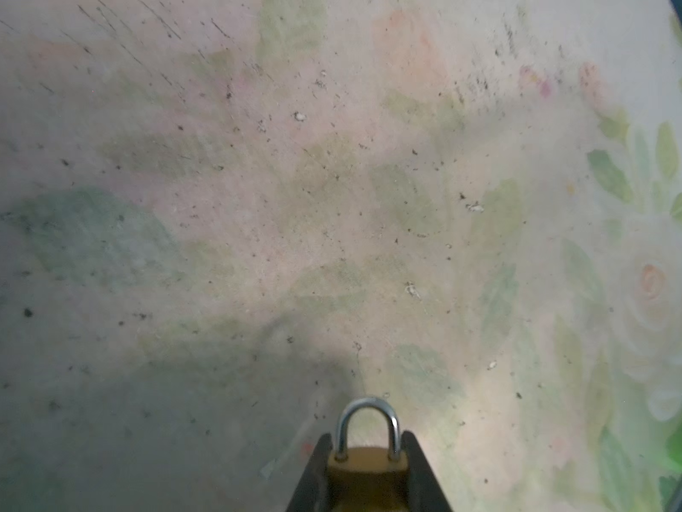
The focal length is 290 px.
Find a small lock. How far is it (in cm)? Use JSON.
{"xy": [368, 472], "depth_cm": 7.1}
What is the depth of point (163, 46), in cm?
11.3
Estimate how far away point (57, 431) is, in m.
0.089
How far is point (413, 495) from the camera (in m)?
0.068
